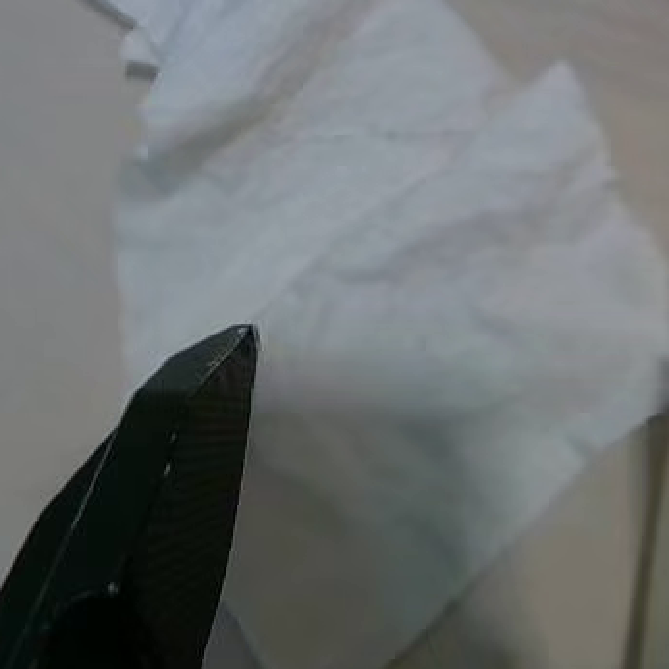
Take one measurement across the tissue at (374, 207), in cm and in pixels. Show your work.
Physical size ~ 9.2 cm
Endpoints: (124, 328), (588, 105)
Apparent size = sqrt((588 - 124)**2 + (328 - 105)**2) = 515 px
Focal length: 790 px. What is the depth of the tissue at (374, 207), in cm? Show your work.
Depth = focal length * physical size / apparent size = 790 * 9.2 / 515 = 14.1 cm
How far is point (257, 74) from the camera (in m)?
0.147
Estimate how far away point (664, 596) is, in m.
0.111
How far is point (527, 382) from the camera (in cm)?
12.7
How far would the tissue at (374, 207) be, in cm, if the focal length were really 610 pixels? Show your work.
Depth = focal length * physical size / apparent size = 610 * 9.2 / 515 = 10.9 cm
